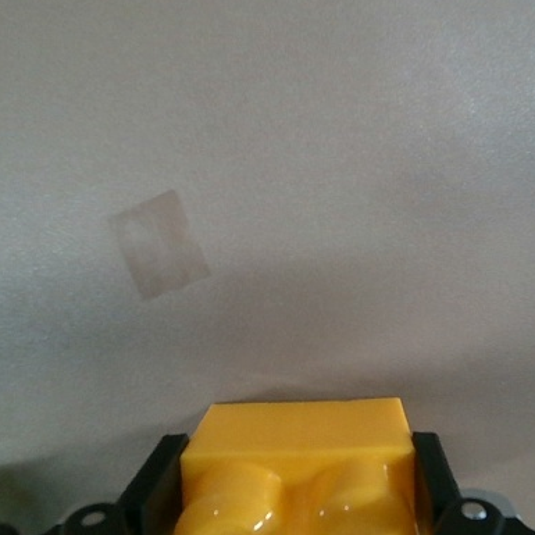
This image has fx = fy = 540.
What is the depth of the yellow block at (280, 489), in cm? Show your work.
Physical size ≈ 6.0 cm
Opposite edges: (184, 489), (413, 489)
Size in pixels = 413 - 184 = 229 px
Depth = focal length · physical size / size in pixels = 540 · 6.0 / 229 = 14.1 cm
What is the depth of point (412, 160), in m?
0.170
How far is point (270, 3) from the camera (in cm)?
16.6
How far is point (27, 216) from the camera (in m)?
0.170
